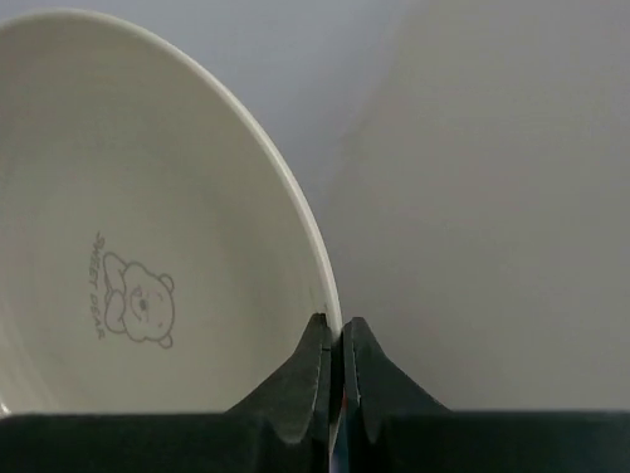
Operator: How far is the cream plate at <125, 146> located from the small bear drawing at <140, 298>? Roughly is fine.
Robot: 5 centimetres
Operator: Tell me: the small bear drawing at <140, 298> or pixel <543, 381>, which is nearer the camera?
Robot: The small bear drawing at <140, 298>
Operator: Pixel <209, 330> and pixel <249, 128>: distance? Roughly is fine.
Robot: 7 centimetres
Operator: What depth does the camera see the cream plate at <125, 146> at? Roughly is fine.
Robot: 17 centimetres
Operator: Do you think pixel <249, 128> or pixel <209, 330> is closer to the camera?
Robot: Pixel <249, 128>
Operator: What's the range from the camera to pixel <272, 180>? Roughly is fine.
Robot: 14 centimetres
